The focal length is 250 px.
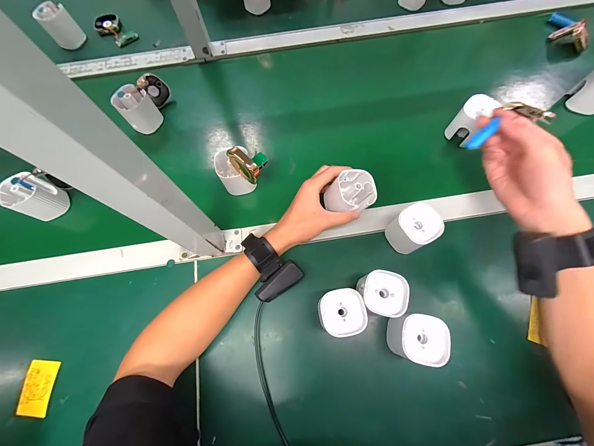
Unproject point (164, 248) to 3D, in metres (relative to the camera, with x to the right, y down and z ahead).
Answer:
(-0.212, 0.041, 0.405)

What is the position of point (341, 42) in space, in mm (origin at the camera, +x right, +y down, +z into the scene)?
(102, -413, 580)

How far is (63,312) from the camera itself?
15.40 inches

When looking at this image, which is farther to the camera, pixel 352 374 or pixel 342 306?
pixel 352 374

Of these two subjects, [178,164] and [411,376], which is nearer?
[411,376]

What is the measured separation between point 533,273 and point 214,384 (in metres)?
0.407

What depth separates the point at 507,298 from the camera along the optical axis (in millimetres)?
370

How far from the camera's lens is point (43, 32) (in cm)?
53.5

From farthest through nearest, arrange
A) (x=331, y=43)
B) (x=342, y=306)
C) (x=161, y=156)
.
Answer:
(x=331, y=43) → (x=161, y=156) → (x=342, y=306)

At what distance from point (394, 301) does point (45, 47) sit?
2.743ft

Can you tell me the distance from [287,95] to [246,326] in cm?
50.8

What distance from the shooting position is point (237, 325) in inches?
14.56

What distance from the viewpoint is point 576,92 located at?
0.475m

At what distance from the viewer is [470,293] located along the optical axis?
1.279 ft

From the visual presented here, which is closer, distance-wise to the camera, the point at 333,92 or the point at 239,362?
the point at 239,362

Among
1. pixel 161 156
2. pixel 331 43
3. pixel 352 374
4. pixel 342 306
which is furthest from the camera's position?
pixel 331 43

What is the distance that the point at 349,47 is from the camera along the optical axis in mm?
584

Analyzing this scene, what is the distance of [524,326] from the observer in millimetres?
350

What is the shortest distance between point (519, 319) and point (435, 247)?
14.1 cm

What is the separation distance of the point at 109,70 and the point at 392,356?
80.0 centimetres

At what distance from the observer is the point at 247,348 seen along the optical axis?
36.1cm

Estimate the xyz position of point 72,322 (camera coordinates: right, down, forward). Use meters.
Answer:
(-0.342, 0.151, 0.387)

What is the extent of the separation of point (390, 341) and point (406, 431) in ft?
0.349
